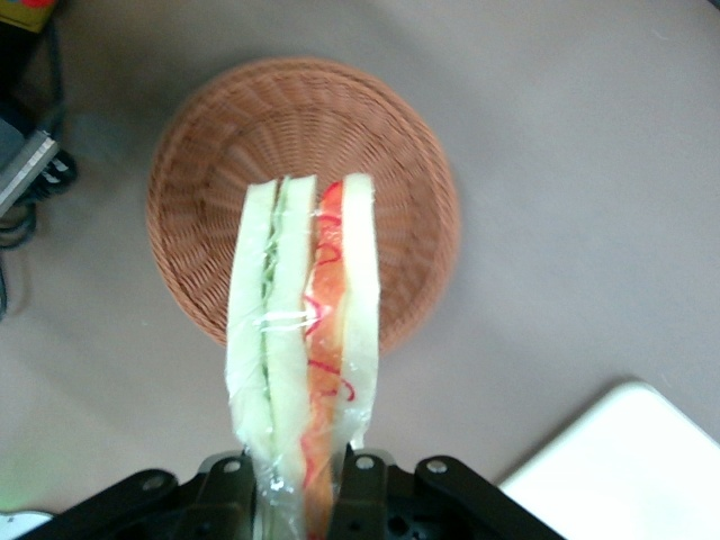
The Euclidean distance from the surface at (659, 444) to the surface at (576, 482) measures 10.4 cm.
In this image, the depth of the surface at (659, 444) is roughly 50.6 cm.
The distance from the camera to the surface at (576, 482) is 52.6 cm.
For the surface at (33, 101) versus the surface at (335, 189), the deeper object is the surface at (33, 101).
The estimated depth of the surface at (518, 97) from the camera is 41.2 cm.
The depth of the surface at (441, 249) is 40.3 cm.
